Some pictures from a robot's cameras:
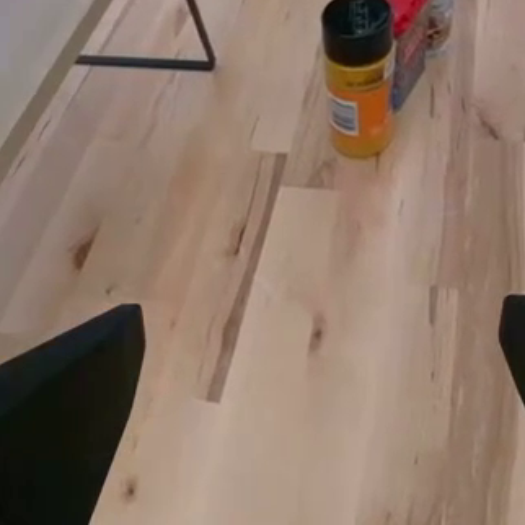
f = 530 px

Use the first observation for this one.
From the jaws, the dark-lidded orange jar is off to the right as seen in the photo.
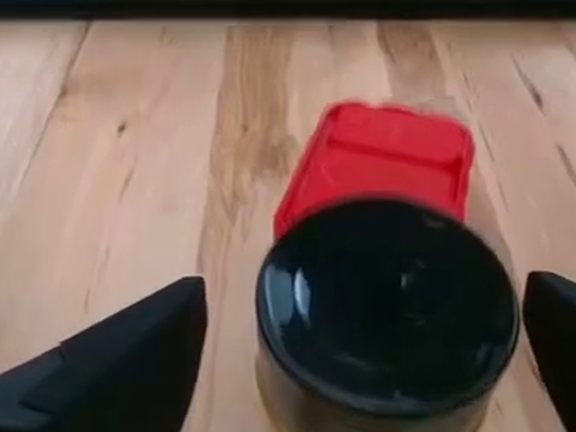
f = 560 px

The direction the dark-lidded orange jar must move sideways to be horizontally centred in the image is left.
